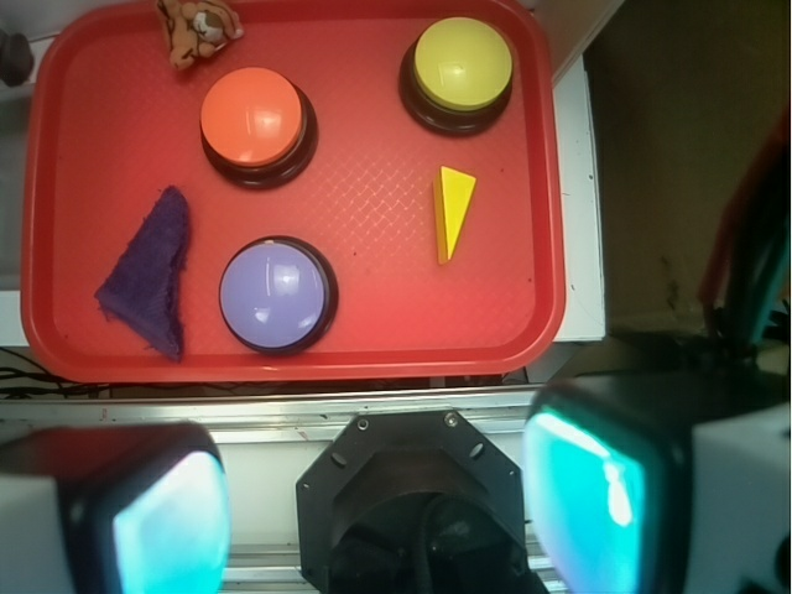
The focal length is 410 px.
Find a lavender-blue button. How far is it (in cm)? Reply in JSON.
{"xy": [277, 295], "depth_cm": 27.6}
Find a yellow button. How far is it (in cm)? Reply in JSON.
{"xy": [460, 73], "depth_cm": 28.6}
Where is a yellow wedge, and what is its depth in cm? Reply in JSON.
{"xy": [452, 213], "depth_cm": 28.0}
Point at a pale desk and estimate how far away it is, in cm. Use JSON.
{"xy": [579, 210], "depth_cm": 31.7}
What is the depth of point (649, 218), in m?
0.309
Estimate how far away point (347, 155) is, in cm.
31.1
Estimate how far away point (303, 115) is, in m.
0.286
